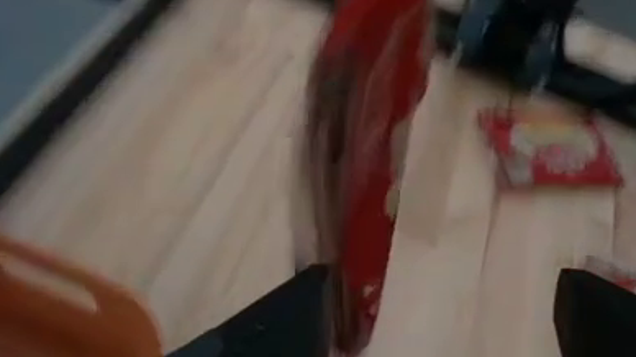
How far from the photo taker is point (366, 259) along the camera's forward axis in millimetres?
140

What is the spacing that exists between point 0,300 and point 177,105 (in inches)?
9.13

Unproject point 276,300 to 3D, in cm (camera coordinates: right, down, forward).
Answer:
(-0.7, 2.0, 8.9)

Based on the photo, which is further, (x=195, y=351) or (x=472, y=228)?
(x=472, y=228)

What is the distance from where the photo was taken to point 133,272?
1.385ft

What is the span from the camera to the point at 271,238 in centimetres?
45.8

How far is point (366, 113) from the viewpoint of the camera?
0.130 metres

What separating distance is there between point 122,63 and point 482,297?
1.323ft

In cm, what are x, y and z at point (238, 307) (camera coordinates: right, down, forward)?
(-5.9, 9.9, 42.0)

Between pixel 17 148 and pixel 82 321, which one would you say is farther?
pixel 17 148

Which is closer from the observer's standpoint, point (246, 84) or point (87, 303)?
point (87, 303)

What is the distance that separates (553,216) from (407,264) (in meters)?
0.177

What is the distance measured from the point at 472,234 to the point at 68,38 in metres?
1.573

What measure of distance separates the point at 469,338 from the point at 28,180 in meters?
0.376

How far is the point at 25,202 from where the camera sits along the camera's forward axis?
1.448 feet

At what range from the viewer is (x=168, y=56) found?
55.8 cm

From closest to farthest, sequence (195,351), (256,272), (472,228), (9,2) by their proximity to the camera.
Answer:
(195,351)
(256,272)
(472,228)
(9,2)

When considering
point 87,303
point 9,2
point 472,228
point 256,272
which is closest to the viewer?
point 87,303

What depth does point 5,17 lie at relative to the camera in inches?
67.84

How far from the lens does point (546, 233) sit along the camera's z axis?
50.7cm

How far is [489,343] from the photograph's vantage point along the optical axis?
1.415 ft

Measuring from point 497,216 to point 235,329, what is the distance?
472 mm

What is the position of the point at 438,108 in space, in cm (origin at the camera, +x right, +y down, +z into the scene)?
(13.5, -7.8, 58.2)
